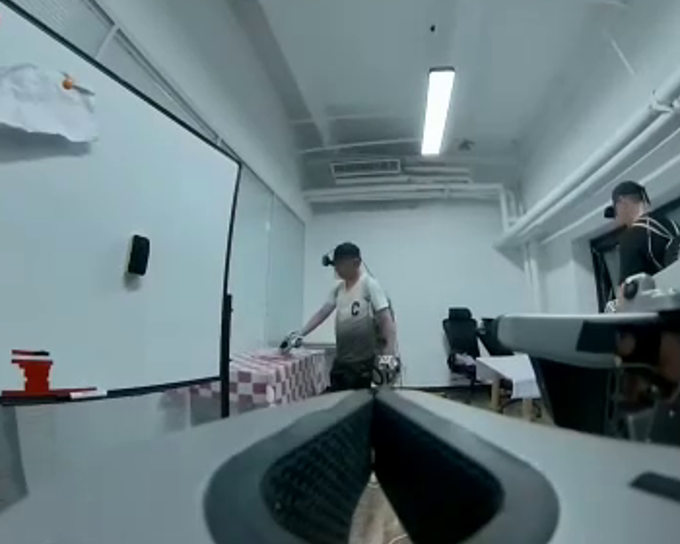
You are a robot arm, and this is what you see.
Question: What is the depth value of the spot at (154, 156)?
Answer: Approx. 0.82m.

Question: Calculate the distance from the spot at (154, 156) to the spot at (144, 339).
Answer: Approx. 0.56m.

Question: Give the depth of the spot at (144, 339) relative to the camera.
Answer: Approx. 0.77m.

Question: Check: the spot at (193, 0) nearer than 3m to camera?
Answer: Yes.

Question: What's the depth of the spot at (179, 80) in this frame?
Answer: Approx. 1.66m.

Question: How far from the spot at (193, 0) is the spot at (241, 267)?
Answer: Approx. 2.28m.

